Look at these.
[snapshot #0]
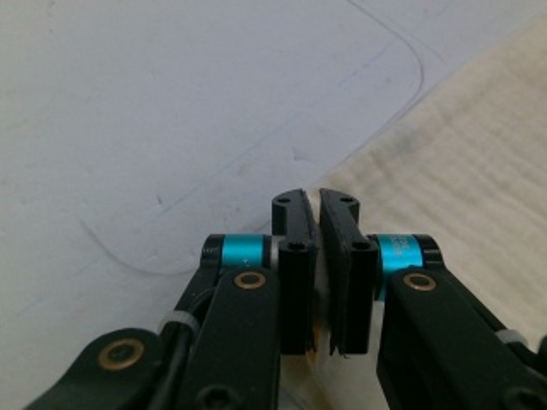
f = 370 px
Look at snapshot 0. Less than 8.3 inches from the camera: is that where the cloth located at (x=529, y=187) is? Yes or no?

Yes.

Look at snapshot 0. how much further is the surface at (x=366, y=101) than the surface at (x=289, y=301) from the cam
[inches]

2.6

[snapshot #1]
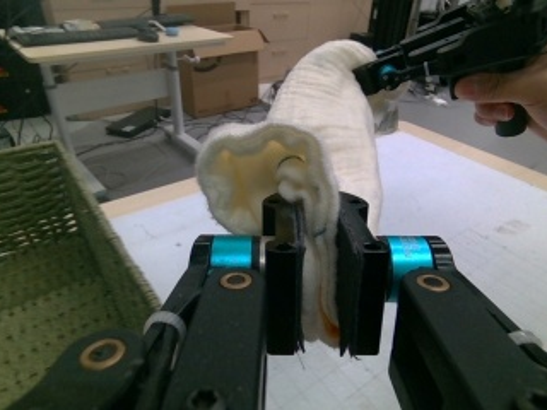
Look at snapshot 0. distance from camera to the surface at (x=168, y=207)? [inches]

4.7

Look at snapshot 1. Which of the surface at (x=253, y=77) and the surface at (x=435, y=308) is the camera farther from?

surface at (x=253, y=77)

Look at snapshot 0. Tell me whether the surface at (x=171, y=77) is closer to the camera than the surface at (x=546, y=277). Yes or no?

No.

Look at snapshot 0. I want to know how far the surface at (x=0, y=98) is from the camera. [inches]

5.4

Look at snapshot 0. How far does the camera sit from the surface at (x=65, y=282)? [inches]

4.3

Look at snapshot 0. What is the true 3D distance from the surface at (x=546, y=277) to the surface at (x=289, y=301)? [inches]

3.5

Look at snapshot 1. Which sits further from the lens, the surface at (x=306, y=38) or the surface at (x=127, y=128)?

surface at (x=306, y=38)

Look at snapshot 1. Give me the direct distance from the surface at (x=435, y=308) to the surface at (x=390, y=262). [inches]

0.7

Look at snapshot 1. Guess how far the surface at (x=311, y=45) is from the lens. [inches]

126.4

